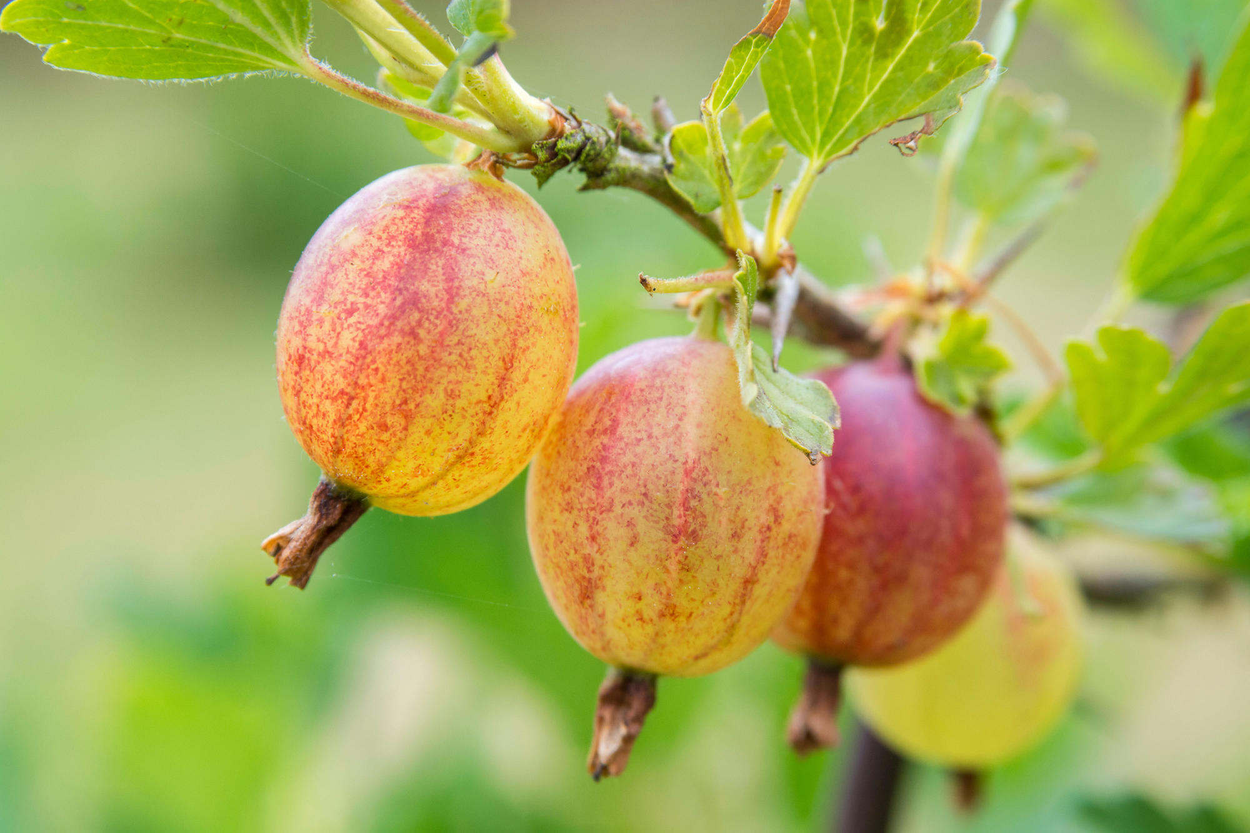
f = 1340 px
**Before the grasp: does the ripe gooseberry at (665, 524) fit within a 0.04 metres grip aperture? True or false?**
True.

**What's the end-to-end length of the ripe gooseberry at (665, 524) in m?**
The real-world length of the ripe gooseberry at (665, 524) comes to approximately 0.027 metres.

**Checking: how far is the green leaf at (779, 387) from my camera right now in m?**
Measured from the camera, the green leaf at (779, 387) is 0.083 metres away.

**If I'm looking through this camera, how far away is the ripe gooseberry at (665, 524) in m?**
Looking through the camera, the ripe gooseberry at (665, 524) is about 0.081 metres away.

